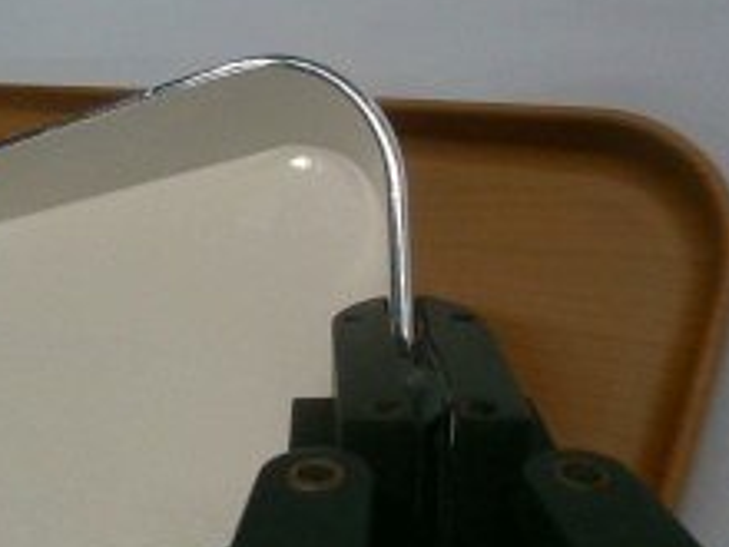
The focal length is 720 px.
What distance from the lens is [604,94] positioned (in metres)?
0.169

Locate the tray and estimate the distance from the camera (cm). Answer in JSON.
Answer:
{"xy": [614, 233], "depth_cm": 15.0}

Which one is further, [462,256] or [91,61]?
[91,61]

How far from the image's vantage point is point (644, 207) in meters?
0.149

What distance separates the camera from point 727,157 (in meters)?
0.150

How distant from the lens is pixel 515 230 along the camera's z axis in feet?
0.528

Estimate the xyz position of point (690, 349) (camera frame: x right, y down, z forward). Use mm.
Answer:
(60, 14, 135)

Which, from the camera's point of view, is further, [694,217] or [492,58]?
[492,58]

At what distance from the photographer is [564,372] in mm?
144

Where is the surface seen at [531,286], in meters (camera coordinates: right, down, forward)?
(0.035, 0.003, 0.154)

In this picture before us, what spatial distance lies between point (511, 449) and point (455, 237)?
9.4 centimetres

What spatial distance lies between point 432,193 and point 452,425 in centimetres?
10.3

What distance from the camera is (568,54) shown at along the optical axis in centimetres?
17.8

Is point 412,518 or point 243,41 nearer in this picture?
point 412,518

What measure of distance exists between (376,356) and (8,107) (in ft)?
0.815

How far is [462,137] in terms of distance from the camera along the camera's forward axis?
6.80 inches

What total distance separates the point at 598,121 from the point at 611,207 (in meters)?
0.018

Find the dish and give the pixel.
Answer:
[87,419]

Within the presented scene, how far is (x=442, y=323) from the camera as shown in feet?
0.356
